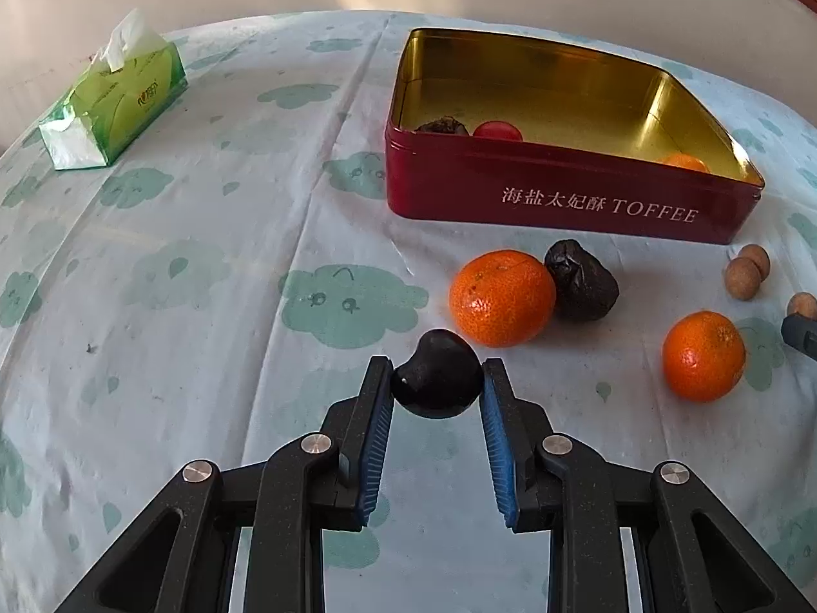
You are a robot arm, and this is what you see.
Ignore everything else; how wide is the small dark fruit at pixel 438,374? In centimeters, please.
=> 2.3
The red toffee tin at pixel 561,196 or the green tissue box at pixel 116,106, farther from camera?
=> green tissue box
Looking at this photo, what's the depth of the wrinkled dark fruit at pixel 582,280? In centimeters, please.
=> 15.5
